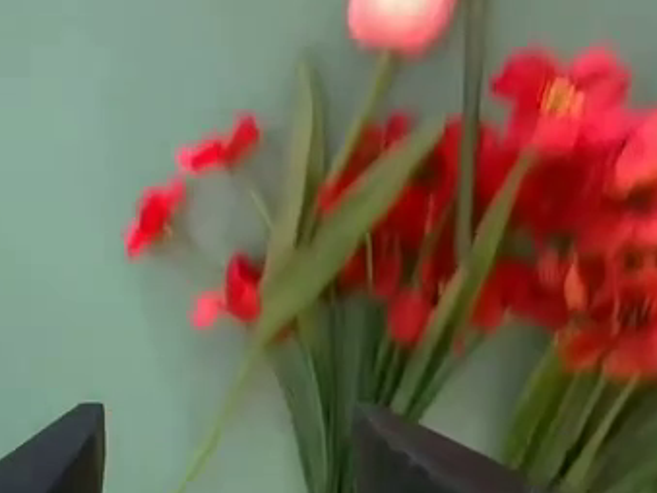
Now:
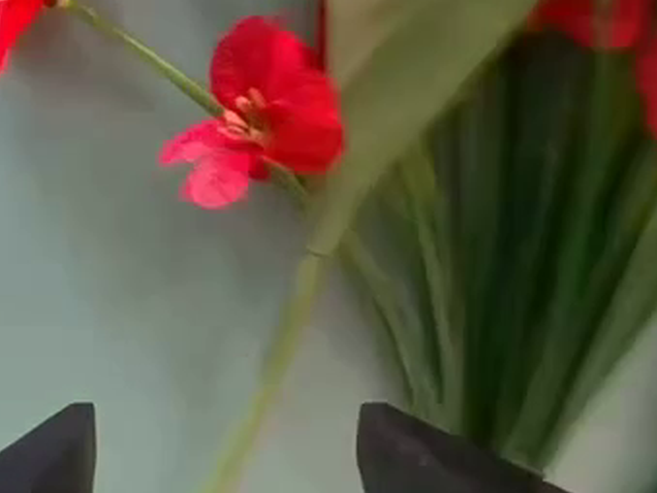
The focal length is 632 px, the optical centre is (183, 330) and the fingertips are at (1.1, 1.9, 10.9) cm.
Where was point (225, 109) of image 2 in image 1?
[221, 287]
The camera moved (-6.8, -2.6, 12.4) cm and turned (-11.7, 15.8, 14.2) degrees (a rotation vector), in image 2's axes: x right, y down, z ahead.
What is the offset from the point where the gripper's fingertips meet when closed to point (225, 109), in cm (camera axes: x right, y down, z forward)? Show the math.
In image 1: (221, 287)
Lens distortion: small
Without the rotation = (221, 287) rotated by (11.7, -15.8, -14.2) degrees = (14, 165)
Shift in x = 14 − 225 = -211 px
Pixels from centre = 14 − 183 = -169 px
Depth = (focal length × move right − pixels from centre × move ahead) ÷ shift = (632 × (-6.8) − (-169) × 12.4) ÷ (-211) = (-4297.6 − (-2095.6)) ÷ (-211) = -2202 ÷ (-211) = 10.4 cm
Right of the camera = (x − centre x) × depth ÷ focal length = (225 − 183) × 10.4 ÷ 632 = 0.7 cm
Down from the camera = (y − centre y) × depth ÷ focal length = (109 − 330) × 10.4 ÷ 632 = -3.6 cm
From the fingertips = (right, down, depth) − fingertips = (0.7, -3.6, 10.4) − (1.1, 1.9, 10.9) = (-0.4, -5.5, -0.5) cm
Would the fingertips close on that exact spot? no
